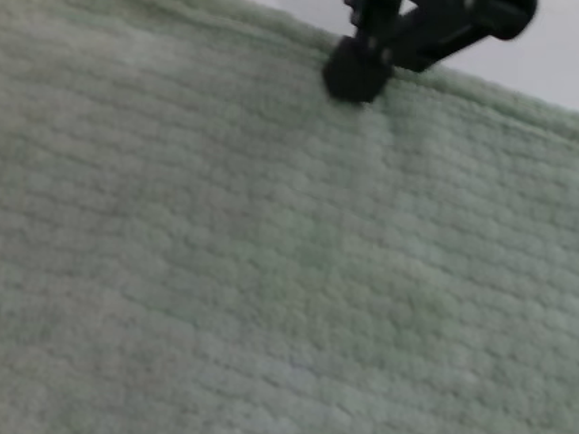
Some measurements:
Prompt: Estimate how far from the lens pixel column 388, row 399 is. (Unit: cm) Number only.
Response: 26.0

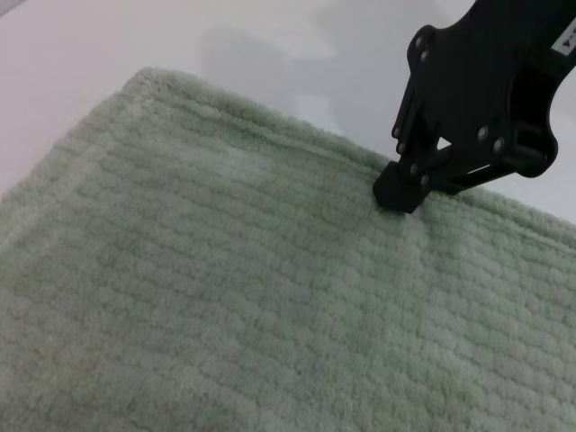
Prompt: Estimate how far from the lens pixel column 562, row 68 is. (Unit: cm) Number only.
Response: 19.1

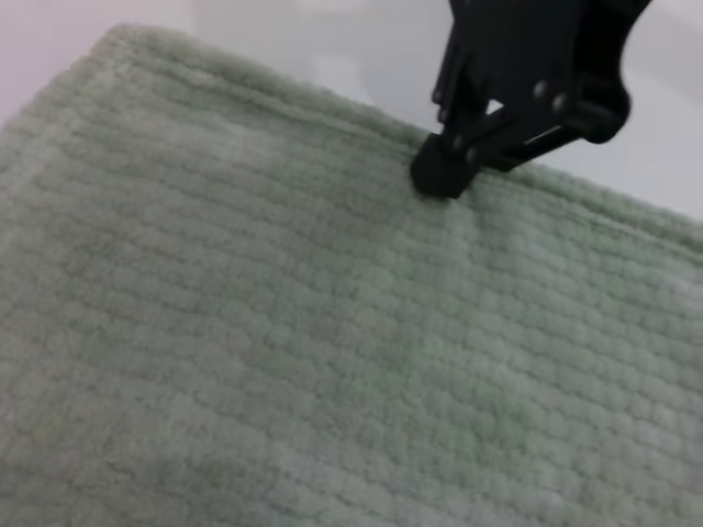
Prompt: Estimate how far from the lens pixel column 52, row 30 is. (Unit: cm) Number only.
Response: 29.5

